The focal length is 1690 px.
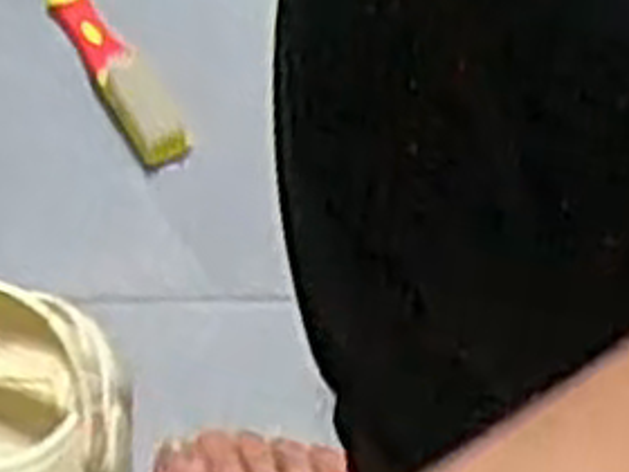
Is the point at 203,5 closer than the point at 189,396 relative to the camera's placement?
No

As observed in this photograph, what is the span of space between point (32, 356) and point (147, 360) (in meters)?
0.09

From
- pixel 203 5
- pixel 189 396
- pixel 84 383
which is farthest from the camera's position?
pixel 203 5

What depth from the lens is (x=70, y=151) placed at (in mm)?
930

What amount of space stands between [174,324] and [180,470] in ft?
0.38

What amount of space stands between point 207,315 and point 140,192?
0.288 feet

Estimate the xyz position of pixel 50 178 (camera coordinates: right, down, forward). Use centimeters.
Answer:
(-14.5, -3.2, 92.3)

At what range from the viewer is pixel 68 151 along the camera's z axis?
0.93 m

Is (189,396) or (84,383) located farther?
(189,396)

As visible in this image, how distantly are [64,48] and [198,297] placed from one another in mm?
192

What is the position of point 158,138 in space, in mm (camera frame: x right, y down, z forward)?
(-85, -53, 913)

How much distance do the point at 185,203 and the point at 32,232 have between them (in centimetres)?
8.6

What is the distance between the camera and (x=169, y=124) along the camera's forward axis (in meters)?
0.91

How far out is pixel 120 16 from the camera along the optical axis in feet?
3.19

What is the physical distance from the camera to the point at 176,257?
87.9 cm

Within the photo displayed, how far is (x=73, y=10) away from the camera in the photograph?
3.219 ft

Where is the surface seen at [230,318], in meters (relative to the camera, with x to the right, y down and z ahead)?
(-0.043, 0.042, 0.863)

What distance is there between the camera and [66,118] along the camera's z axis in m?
0.94

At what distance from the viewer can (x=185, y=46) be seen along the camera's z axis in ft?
3.11

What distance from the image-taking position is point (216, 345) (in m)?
0.86

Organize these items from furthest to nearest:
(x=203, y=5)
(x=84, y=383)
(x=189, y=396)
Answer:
(x=203, y=5) → (x=189, y=396) → (x=84, y=383)

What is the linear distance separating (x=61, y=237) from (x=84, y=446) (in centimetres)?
19.5
